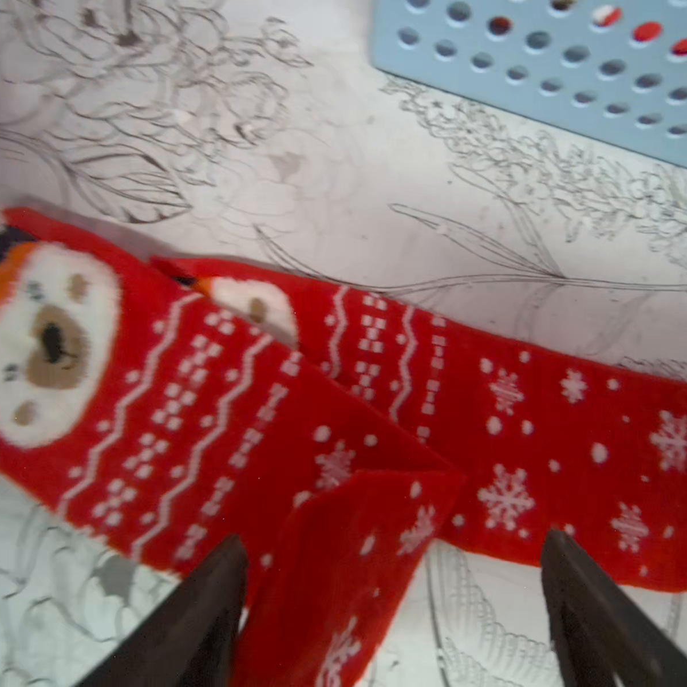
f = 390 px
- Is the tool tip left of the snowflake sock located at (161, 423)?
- No
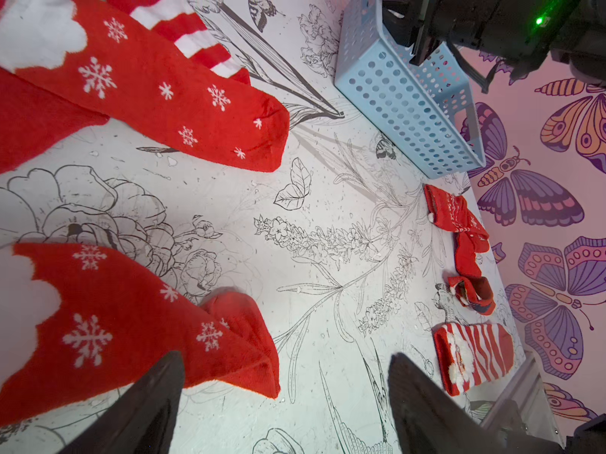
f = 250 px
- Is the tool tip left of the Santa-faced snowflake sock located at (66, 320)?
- No
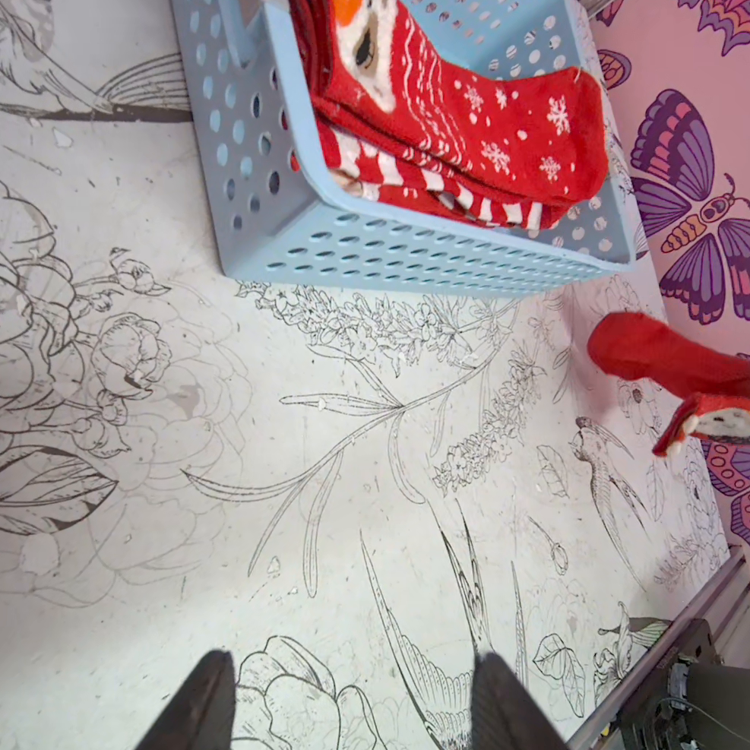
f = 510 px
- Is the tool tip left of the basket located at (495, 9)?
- Yes
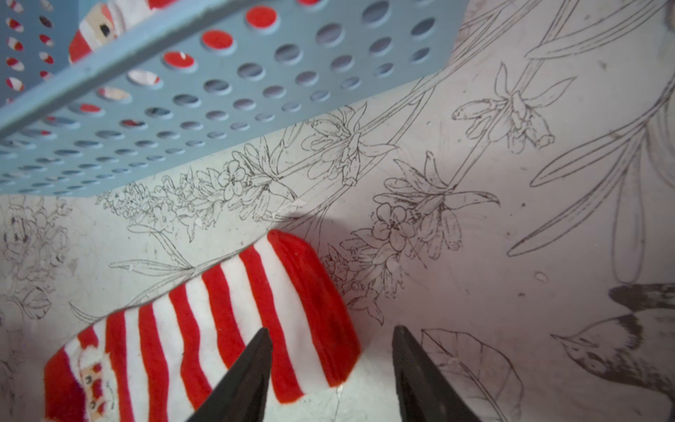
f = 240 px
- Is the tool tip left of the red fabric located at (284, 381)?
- No
